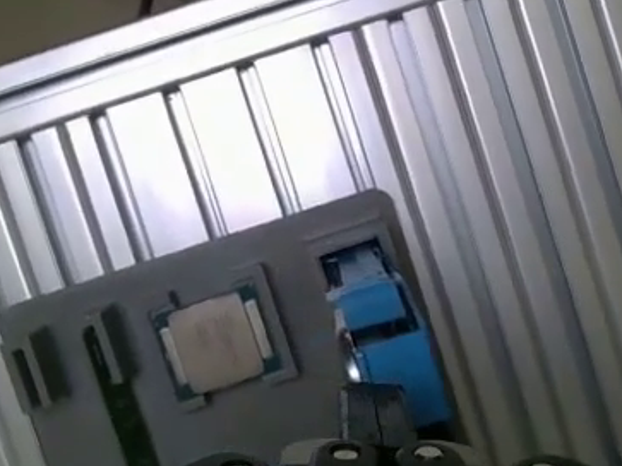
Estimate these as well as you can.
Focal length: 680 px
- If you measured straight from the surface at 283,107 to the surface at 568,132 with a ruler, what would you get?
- 14.4 cm
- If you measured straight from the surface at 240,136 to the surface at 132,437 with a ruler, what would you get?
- 15.5 cm
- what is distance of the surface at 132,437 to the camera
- 32.8 cm
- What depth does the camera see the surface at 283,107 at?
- 33.7 cm
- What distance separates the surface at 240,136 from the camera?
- 33.8 cm
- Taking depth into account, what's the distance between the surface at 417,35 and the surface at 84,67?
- 16.6 cm
